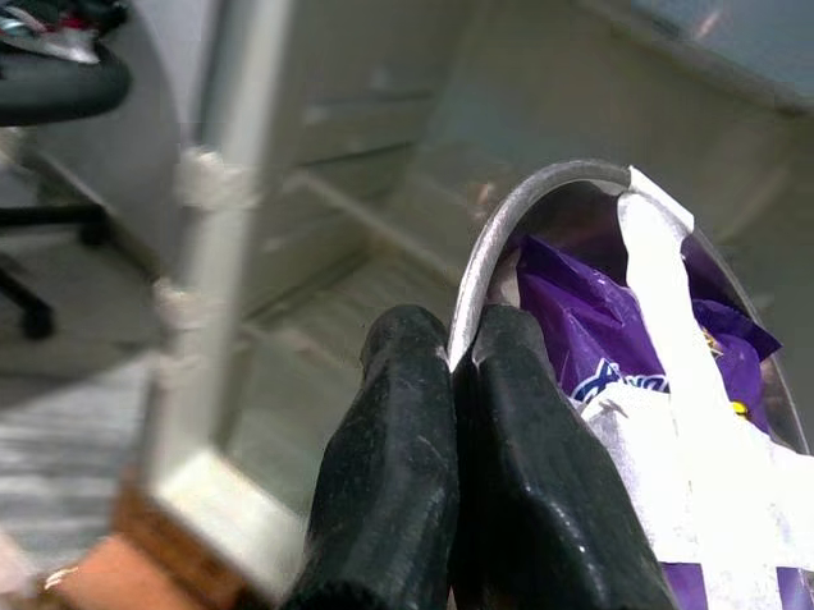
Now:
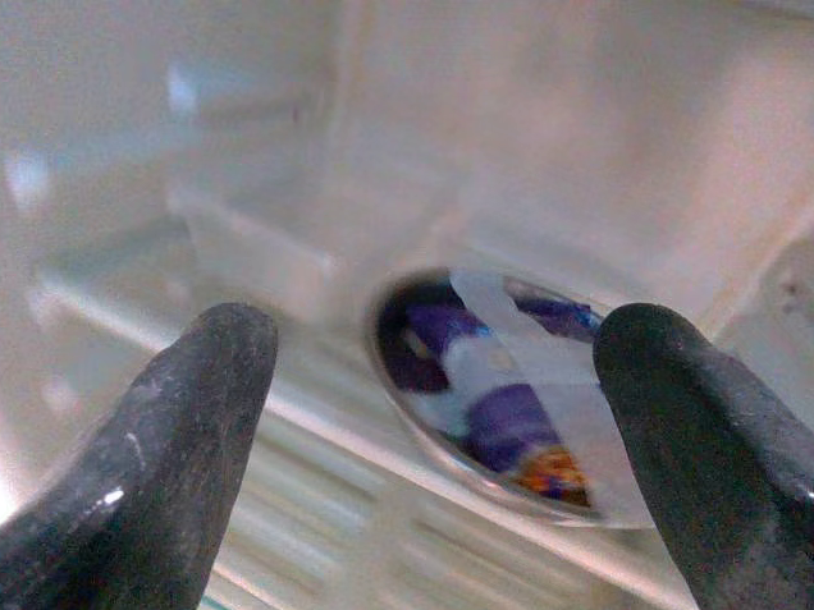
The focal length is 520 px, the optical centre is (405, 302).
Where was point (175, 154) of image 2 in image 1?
[364, 115]
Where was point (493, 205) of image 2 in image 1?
hidden
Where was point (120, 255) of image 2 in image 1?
[330, 165]
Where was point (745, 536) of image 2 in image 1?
on the gripper
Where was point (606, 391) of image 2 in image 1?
on the gripper
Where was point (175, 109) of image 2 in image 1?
[373, 90]
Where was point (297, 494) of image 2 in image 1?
hidden
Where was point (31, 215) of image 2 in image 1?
[309, 133]
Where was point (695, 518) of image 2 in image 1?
on the gripper
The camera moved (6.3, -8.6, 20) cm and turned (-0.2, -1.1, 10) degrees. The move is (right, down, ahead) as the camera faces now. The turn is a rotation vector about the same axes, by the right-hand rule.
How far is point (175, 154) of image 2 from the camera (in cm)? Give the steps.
Same point in image 1: (364, 115)
Lens distortion: small
Without the rotation = (364, 115) rotated by (0.2, 1.1, -10) degrees = (342, 122)
Parallax in x = 342 - 175 = 167 px
Pixels from centre = 342 - 405 = -63 px
Depth = (focal length · move right - pixels from centre · move ahead) / parallax = (520 · 6.3 - (-63) · 20) / 167 = (3276 - (-1260)) / 167 = 4536 / 167 = 27.2 cm
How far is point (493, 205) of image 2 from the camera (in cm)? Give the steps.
Same point in image 1: hidden, so can't triangulate
Depth ≈ 39.8 cm
